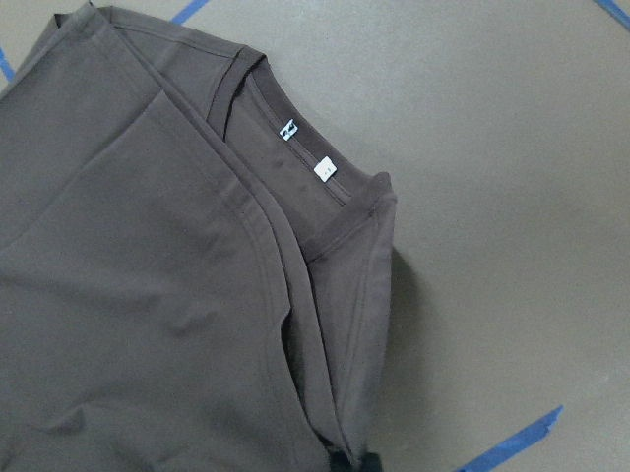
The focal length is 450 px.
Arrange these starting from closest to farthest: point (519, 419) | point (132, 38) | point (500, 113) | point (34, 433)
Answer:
point (519, 419)
point (500, 113)
point (34, 433)
point (132, 38)

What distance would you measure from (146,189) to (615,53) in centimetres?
34.9

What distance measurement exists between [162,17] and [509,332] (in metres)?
0.366

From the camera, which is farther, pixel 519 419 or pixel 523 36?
pixel 523 36

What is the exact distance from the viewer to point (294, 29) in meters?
0.355

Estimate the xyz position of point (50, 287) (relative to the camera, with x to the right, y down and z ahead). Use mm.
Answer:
(-219, 44, 376)

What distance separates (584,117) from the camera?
296mm

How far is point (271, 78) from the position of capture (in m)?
0.356

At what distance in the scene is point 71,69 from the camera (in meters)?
0.402

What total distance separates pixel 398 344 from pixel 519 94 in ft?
0.617

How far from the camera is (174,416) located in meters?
0.323

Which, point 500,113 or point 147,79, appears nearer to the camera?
point 500,113

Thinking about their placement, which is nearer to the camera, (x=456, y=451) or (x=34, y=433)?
(x=456, y=451)

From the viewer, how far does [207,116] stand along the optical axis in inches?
14.20

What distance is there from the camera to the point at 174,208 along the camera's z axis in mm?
356

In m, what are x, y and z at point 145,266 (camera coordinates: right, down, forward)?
(-0.134, 0.025, 0.357)

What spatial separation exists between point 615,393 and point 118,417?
334 millimetres

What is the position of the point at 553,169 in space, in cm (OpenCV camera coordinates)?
(15.5, -4.3, 29.7)

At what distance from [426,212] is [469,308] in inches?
2.74

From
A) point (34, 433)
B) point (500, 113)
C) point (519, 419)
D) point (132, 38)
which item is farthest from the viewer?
point (132, 38)

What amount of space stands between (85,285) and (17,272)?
2.71 inches

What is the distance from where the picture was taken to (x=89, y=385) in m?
0.351

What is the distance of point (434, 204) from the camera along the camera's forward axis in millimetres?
314
